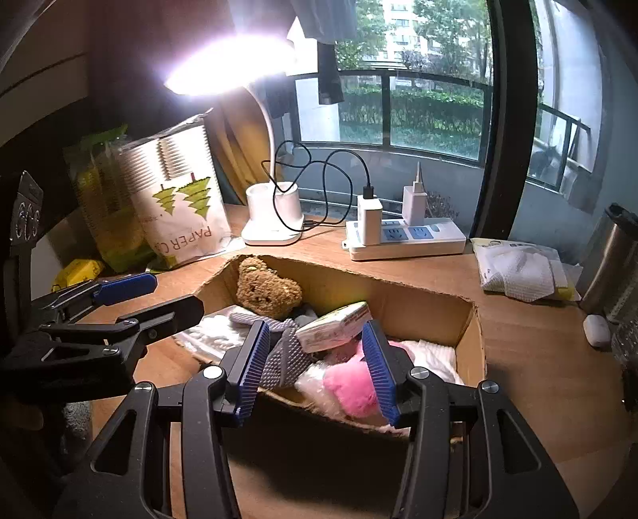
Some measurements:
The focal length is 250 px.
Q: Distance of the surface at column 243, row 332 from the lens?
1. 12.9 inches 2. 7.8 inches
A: 2.
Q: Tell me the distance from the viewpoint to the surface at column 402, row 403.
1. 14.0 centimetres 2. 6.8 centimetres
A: 2.
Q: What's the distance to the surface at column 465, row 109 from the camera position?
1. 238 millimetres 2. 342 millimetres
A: 2.
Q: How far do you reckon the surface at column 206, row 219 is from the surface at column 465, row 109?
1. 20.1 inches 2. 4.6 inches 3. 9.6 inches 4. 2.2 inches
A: 1.
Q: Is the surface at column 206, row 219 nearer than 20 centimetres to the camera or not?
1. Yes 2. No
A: 2.
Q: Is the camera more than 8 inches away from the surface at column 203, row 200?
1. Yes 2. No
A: 1.
